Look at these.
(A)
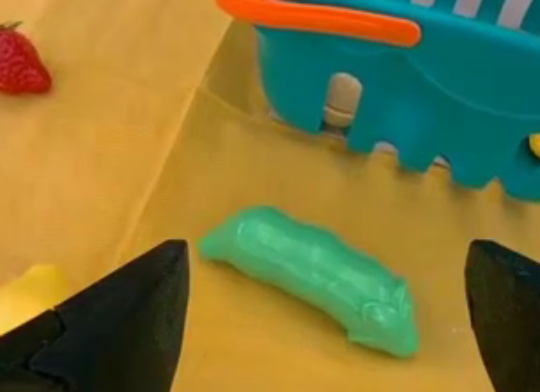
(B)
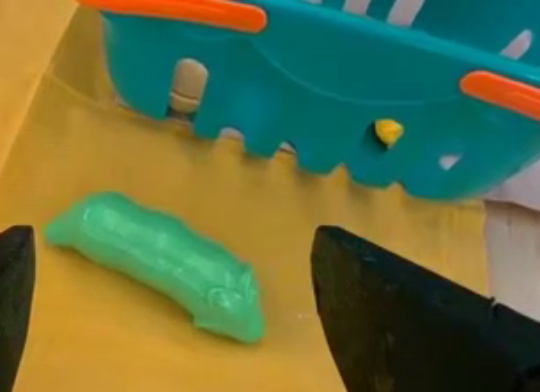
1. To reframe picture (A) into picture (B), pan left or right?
right
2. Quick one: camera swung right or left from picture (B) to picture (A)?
left
